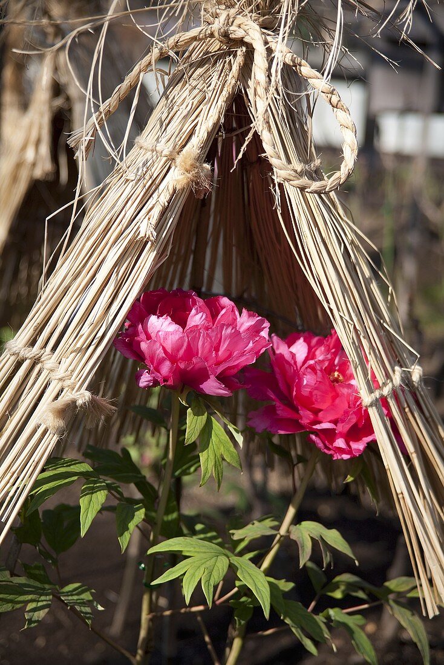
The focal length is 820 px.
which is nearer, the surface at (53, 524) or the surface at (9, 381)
the surface at (9, 381)
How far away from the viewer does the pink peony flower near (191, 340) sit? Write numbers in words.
eighty-six centimetres
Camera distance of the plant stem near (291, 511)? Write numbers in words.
ninety-seven centimetres
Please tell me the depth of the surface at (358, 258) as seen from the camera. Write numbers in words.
ninety-four centimetres
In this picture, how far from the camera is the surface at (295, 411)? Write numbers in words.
ninety-three centimetres
